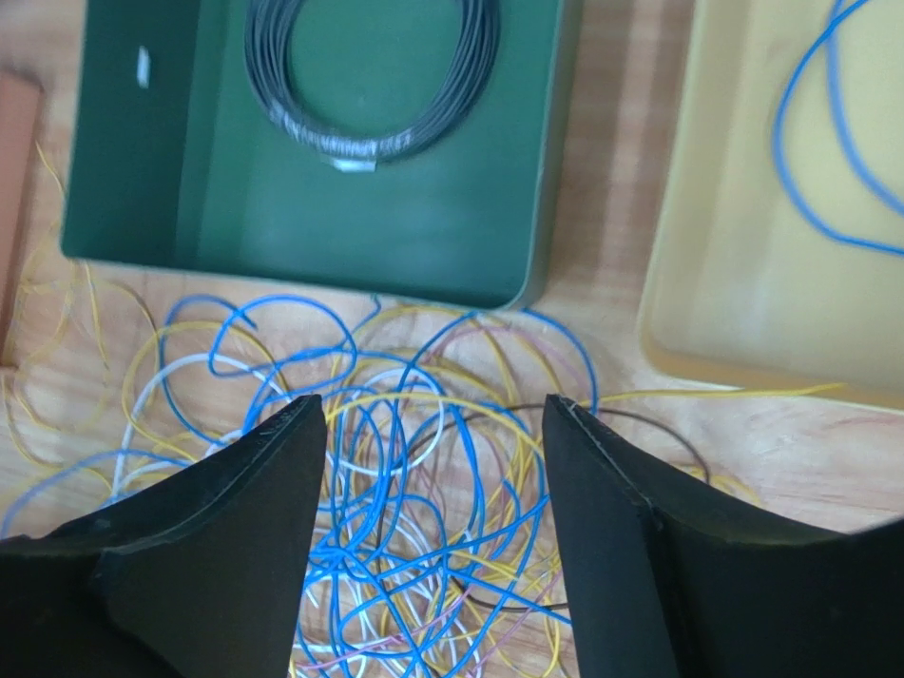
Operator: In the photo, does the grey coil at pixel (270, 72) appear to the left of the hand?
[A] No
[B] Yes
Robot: [B] Yes
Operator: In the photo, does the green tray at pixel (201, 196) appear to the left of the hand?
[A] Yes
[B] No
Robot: [A] Yes
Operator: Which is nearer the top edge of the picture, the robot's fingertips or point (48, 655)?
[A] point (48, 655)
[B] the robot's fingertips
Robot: [B] the robot's fingertips
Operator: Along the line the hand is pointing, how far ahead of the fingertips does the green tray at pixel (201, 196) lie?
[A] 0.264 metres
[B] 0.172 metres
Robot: [B] 0.172 metres
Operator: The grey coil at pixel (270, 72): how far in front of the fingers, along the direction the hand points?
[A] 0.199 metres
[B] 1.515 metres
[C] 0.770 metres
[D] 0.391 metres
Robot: [A] 0.199 metres
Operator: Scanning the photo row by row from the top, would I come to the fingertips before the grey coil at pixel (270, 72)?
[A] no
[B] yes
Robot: [A] no
